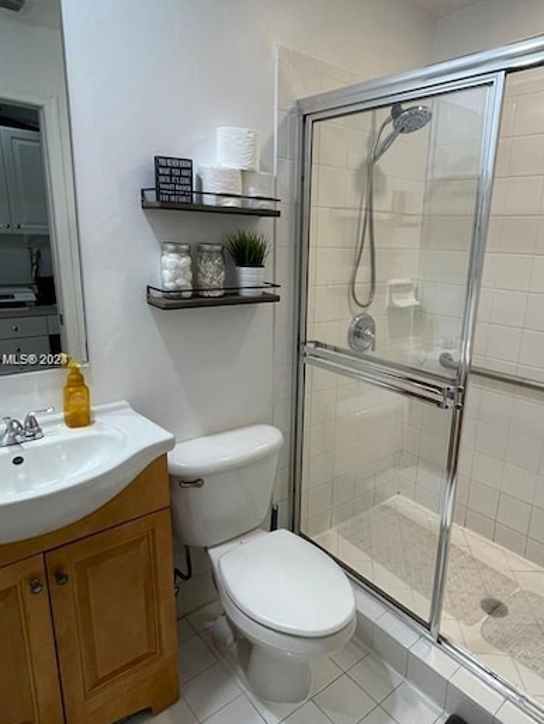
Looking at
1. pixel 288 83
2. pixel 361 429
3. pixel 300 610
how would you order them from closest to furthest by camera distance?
pixel 300 610, pixel 288 83, pixel 361 429

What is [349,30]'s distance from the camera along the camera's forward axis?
1772mm

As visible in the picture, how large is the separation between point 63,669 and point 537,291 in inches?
78.8

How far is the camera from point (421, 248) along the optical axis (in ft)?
5.82

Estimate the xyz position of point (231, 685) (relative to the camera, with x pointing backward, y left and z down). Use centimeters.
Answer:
(-162, 12, 104)

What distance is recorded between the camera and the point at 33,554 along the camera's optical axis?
118 cm

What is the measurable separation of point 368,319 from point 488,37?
1234 mm

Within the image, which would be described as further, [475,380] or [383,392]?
[475,380]

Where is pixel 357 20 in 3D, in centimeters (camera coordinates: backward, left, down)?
(-178, -33, -126)

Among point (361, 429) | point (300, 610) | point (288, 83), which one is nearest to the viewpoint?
point (300, 610)

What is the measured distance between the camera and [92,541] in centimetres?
127

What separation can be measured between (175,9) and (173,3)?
0.01 metres

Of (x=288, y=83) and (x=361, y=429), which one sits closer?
(x=288, y=83)

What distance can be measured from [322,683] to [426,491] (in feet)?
2.36

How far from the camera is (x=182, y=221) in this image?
156 centimetres

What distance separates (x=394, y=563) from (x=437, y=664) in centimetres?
41

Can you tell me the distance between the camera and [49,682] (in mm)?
1282

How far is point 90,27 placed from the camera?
1343 millimetres

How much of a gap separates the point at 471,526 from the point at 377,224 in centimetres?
148

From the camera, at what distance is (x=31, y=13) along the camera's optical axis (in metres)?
1.27

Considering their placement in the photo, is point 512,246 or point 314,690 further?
point 512,246

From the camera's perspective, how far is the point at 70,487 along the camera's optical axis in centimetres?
109

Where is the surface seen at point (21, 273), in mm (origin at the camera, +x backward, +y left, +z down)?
(-1373, 634, -231)
